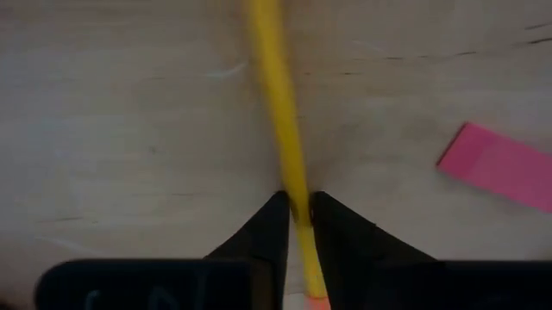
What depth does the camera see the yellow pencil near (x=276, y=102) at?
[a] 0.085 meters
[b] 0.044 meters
[a] 0.085 meters
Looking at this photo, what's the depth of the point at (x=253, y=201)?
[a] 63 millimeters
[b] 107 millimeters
[b] 107 millimeters
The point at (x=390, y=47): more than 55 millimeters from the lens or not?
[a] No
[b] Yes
[b] Yes
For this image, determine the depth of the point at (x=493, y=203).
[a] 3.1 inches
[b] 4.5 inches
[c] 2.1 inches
[b] 4.5 inches
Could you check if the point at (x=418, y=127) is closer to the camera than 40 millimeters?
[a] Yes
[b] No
[b] No
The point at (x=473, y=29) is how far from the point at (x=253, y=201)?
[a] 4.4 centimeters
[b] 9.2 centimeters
[b] 9.2 centimeters
